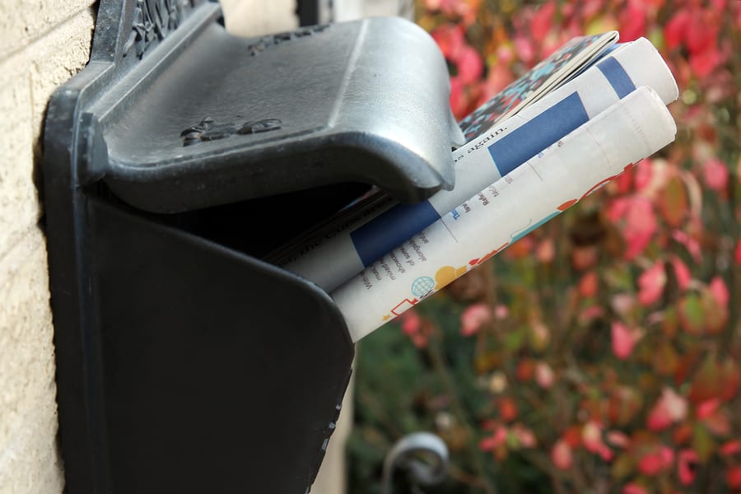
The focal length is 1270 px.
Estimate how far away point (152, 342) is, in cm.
62.0
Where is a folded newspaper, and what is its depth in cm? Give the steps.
Pixel: (496, 179)
Edges: (328, 291), (664, 64)
Span in the image = sqrt((664 - 328)^2 + (291 - 64)^2) = 405 px
True span ≈ 20.5 cm
Depth = focal length * true span / span in the image = 1270 * 20.5 / 405 = 64.3 cm
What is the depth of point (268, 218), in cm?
74.1
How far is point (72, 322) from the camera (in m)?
0.605
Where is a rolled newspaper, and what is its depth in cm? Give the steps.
Pixel: (488, 163)
Edges: (300, 275), (659, 54)
Span in the image = sqrt((659 - 300)^2 + (275 - 54)^2) = 422 px
True span ≈ 21.5 cm
Depth = focal length * true span / span in the image = 1270 * 21.5 / 422 = 64.7 cm
